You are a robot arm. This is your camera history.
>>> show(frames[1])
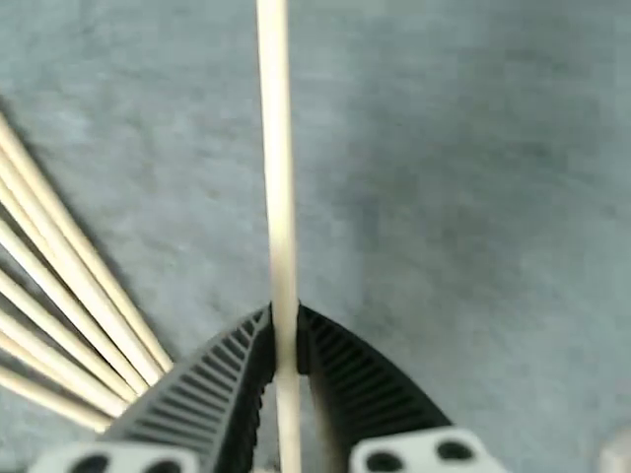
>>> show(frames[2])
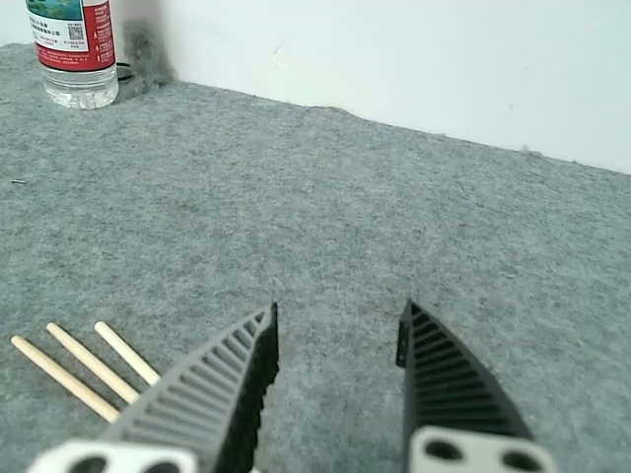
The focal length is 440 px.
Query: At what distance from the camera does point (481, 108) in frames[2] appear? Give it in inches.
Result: 16.3in
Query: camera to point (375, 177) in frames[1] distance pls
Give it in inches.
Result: 6.8in
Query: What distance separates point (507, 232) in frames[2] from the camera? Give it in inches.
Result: 13.1in
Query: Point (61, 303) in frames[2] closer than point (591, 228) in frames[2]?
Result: Yes
